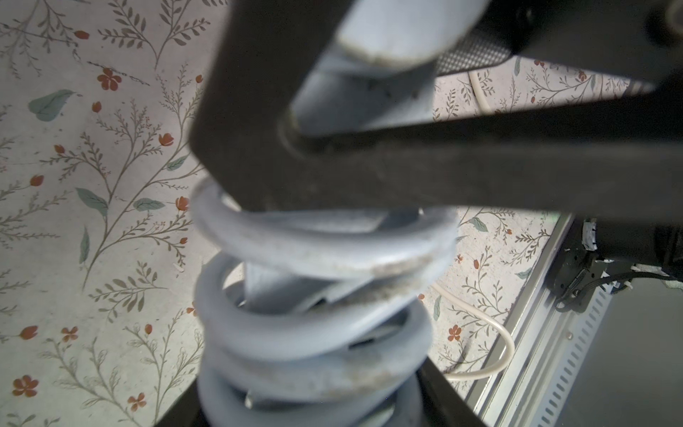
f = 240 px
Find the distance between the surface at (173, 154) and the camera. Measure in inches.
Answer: 8.1 in
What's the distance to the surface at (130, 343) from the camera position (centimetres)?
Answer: 20.2 cm
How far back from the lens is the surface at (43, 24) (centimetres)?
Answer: 18.4 cm
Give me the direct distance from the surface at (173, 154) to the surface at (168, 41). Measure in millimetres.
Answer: 90 mm
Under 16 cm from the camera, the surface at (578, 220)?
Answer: no
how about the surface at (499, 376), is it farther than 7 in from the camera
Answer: yes
